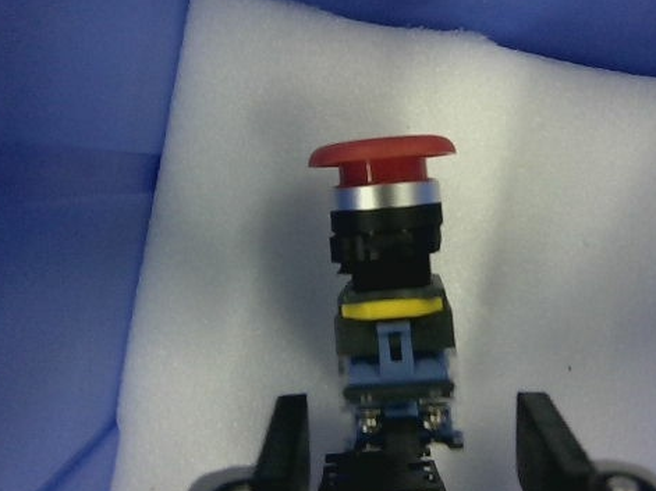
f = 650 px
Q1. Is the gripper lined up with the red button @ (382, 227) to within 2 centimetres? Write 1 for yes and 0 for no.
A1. 0

